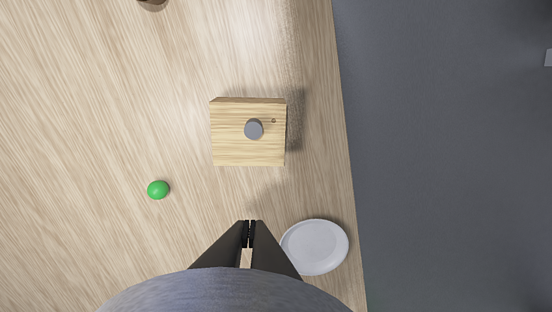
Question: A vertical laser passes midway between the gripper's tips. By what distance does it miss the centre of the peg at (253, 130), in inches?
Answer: About 1 inch.

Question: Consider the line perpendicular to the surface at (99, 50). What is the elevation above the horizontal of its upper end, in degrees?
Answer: About 90 deg.

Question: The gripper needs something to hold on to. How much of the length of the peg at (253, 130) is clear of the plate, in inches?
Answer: About 1 inch.

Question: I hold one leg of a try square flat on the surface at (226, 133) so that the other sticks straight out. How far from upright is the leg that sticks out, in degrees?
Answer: About 0 deg.

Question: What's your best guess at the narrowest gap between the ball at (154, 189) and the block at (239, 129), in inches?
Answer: About 5 inches.

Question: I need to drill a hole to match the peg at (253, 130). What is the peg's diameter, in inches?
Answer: About 1 inch.

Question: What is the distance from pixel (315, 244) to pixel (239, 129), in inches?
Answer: About 13 inches.

